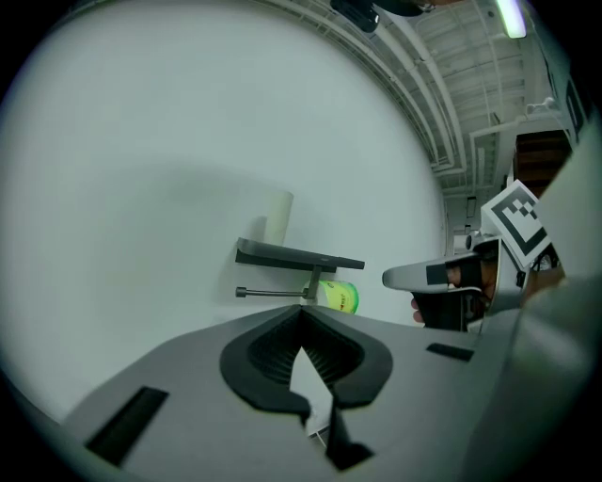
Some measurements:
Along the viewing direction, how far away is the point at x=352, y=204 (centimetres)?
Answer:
Roughly 44.1 cm from the viewpoint.
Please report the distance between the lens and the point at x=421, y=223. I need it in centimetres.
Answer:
Estimated at 87.2 cm.
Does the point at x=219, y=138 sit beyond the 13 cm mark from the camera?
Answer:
yes
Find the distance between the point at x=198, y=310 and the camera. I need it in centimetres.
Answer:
I'd say 22.8 cm.
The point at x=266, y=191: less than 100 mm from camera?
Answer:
no
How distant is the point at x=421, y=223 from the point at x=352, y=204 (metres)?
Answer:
It comes to 0.856 m.
